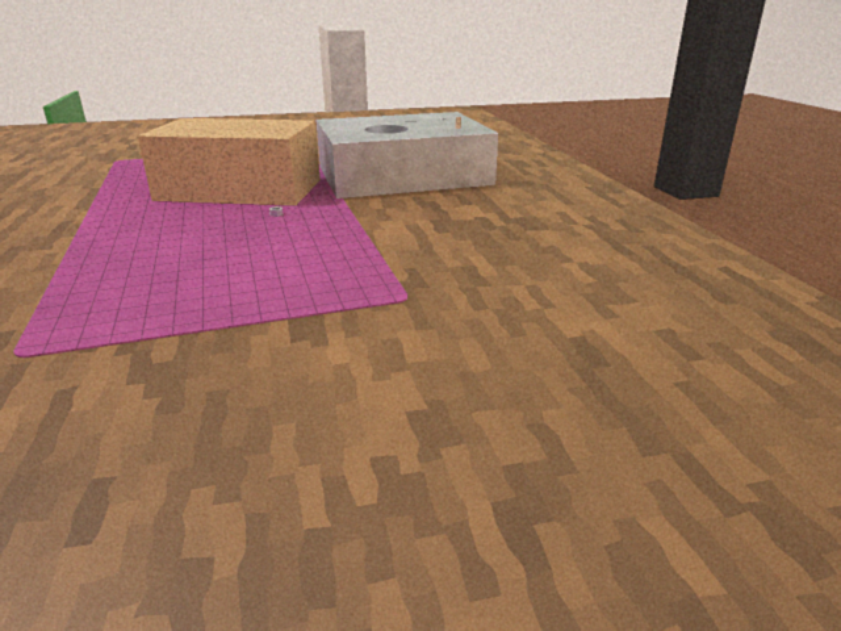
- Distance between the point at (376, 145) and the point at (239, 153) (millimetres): 150
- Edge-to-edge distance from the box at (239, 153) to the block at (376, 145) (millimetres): 8
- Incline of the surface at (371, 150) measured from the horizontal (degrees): 90
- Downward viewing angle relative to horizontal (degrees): 28
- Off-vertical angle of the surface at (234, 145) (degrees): 1
